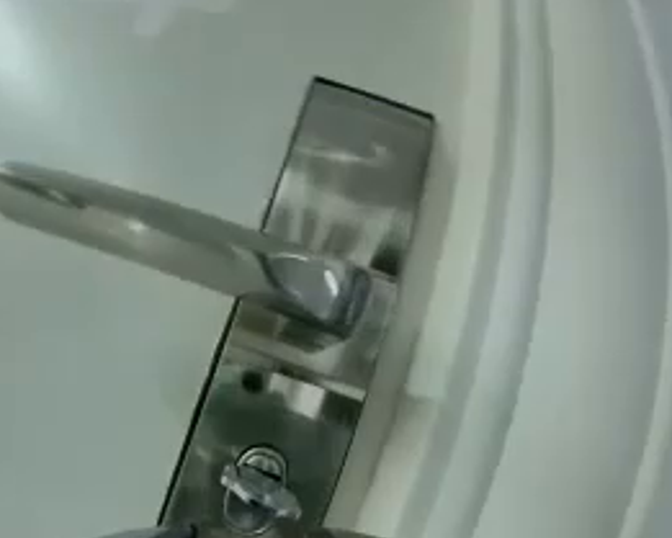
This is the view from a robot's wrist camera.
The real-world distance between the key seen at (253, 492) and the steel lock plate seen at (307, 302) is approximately 9.1 cm.
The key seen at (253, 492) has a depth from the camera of 14.1 cm.
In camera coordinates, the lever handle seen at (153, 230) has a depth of 10.7 cm.
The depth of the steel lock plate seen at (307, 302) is 11.3 cm.
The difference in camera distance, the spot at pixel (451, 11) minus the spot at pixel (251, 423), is 10.2 cm.
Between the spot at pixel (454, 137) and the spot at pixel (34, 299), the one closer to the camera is the spot at pixel (34, 299).
